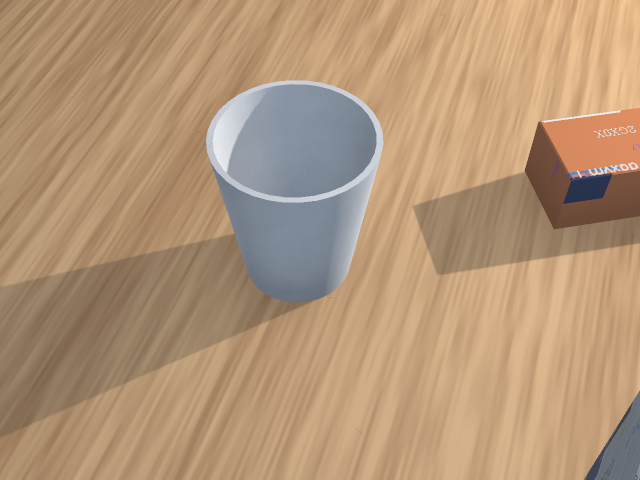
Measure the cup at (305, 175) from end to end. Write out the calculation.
True size ≈ 10.8 cm
Edges: (275, 82), (341, 282)
Size in the image = √((341 - 275)² + (282 - 82)²) = 211 px
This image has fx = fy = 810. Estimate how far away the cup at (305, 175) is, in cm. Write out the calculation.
Distance = focal length · true size / size in the image = 810 · 10.8 / 211 = 41.5 cm
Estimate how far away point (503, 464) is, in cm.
36.4
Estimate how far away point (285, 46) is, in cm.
55.7
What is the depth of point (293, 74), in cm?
53.8
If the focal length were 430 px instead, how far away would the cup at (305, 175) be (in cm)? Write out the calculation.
Distance = focal length · true size / size in the image = 430 · 10.8 / 211 = 22.0 cm
